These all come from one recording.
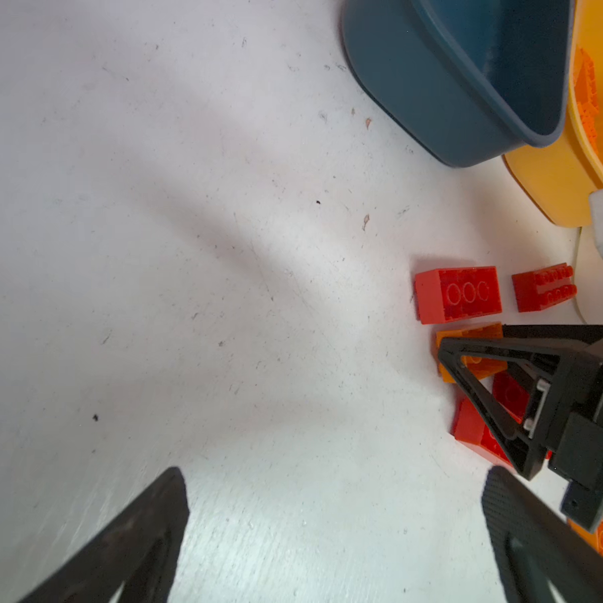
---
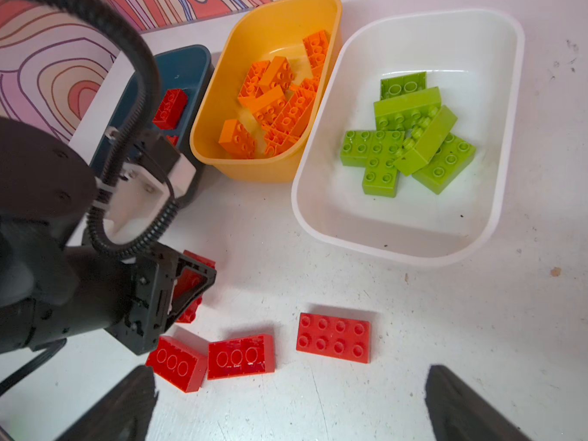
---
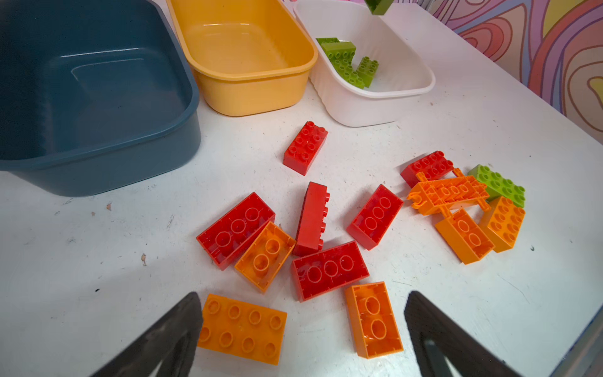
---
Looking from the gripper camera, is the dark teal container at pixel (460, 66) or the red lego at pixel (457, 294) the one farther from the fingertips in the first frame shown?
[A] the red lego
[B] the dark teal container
[B]

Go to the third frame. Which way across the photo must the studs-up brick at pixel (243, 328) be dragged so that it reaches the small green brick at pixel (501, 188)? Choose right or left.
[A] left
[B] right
[B]

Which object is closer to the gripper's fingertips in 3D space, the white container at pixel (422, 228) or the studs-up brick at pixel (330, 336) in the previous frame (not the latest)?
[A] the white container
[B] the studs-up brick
[B]

